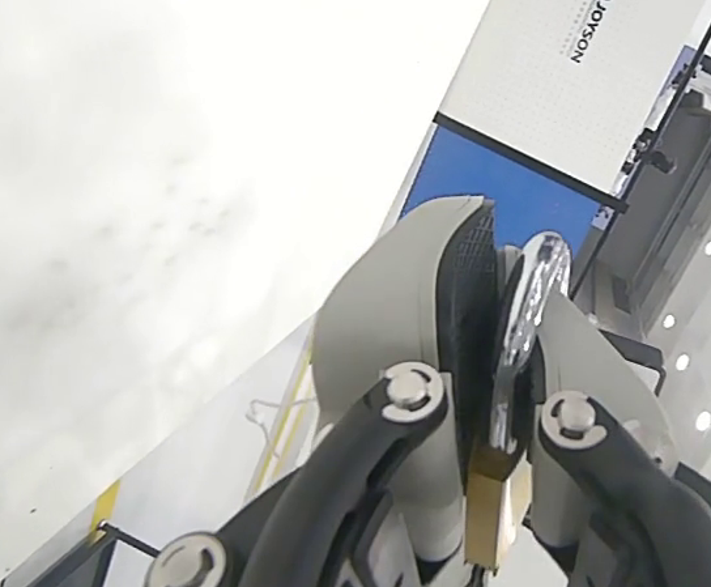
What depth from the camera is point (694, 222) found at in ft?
20.458

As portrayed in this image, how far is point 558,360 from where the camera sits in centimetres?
10.4

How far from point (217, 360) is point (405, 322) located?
38.3cm

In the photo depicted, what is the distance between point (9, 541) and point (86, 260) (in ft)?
0.531

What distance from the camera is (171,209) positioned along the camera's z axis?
296 millimetres

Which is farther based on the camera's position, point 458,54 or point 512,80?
point 512,80

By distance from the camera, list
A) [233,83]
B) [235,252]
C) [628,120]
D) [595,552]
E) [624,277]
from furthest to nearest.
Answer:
[624,277] > [628,120] > [235,252] > [233,83] > [595,552]

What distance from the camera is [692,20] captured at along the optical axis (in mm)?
2335

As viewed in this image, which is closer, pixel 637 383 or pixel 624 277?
pixel 637 383

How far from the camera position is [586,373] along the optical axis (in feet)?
0.334

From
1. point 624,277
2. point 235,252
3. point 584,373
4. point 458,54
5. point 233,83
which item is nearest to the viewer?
point 584,373

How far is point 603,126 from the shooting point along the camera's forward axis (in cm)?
262.6

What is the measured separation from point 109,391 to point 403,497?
0.283 meters

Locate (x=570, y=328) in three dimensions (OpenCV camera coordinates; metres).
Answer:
(0.039, 0.007, 0.110)

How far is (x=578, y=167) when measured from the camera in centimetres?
274.6

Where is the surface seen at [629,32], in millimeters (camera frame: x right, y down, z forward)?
(1150, -1127, 2452)

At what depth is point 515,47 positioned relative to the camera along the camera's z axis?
2.691 meters

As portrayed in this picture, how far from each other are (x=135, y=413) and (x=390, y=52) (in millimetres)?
276

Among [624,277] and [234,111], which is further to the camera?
[624,277]

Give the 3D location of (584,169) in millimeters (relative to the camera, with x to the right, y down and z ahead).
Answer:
(1044, -574, 2735)

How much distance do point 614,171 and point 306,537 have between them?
291.1 centimetres

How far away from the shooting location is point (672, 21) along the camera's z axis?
236.6 centimetres

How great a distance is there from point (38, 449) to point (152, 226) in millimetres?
112
